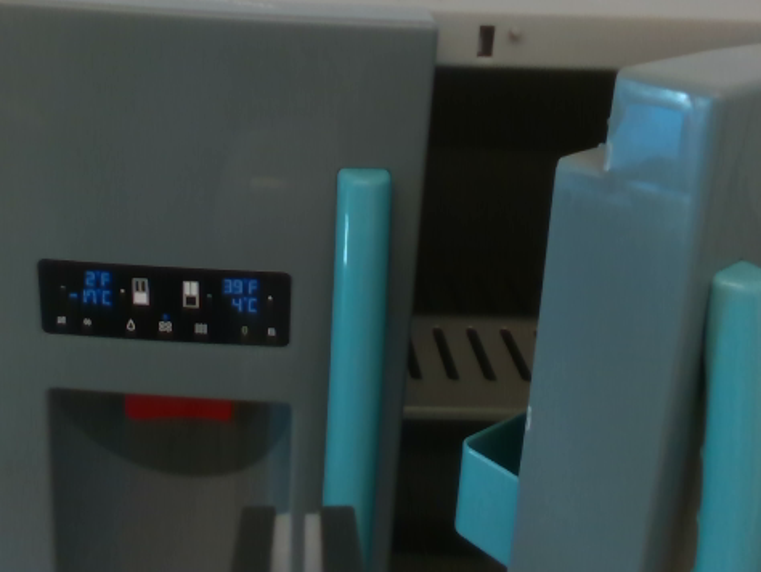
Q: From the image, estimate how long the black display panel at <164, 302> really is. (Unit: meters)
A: 0.084
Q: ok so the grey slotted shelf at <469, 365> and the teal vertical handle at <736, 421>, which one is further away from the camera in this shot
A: grey slotted shelf
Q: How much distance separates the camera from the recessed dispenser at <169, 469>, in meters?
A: 0.396
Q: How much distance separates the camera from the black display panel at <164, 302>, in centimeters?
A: 33.4
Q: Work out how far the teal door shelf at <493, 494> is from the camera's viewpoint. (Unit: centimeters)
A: 32.1
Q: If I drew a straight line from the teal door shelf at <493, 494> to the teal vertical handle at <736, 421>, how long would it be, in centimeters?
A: 8.4
